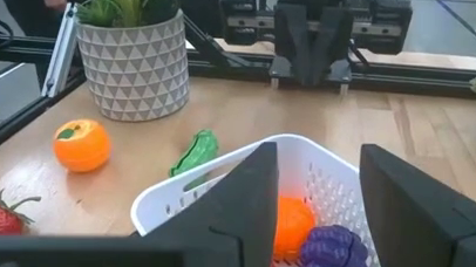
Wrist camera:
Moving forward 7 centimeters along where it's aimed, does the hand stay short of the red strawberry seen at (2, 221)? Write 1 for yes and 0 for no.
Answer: 1
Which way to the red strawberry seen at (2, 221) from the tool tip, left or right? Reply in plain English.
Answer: With the gripper as reference, the red strawberry seen at (2, 221) sits to the left.
